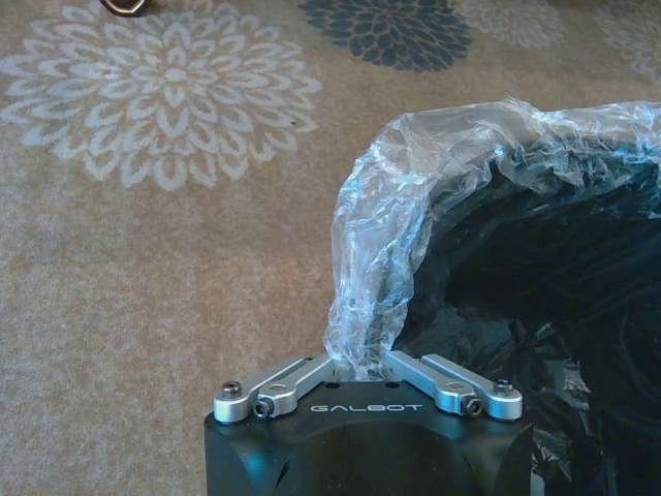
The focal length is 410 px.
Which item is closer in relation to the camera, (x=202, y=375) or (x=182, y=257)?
(x=202, y=375)

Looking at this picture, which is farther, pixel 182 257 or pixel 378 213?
pixel 182 257

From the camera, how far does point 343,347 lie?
0.165m

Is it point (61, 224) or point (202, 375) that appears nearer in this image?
point (202, 375)

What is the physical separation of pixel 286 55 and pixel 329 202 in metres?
0.317

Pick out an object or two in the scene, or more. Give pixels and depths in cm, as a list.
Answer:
- trash bin [537, 268]: 24.4 cm

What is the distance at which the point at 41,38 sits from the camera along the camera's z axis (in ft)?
1.976

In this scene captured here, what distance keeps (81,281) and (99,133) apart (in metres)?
0.219

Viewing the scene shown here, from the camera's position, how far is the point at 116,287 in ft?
1.454

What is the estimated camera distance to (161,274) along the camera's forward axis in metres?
0.462

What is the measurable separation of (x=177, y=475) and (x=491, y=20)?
106.1 centimetres

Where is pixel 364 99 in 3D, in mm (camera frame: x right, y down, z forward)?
(53, -262, 692)

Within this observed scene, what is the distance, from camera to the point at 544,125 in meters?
0.175

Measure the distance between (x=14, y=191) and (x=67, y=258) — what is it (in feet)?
0.375

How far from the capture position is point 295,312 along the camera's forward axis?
476mm

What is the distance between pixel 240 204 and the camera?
534 mm

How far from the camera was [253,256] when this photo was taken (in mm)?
500

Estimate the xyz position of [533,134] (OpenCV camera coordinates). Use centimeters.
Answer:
(8.5, -5.0, 17.1)
